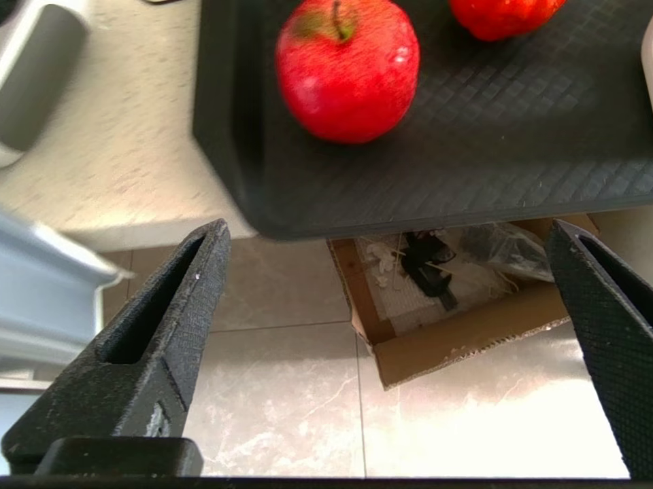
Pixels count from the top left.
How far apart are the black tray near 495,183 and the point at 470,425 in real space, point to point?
~36.3 in
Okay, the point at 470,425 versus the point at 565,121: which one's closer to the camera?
the point at 565,121
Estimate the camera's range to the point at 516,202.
~9.9 in
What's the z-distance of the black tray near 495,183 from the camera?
~10.2 in
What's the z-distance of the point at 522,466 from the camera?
~38.3 in
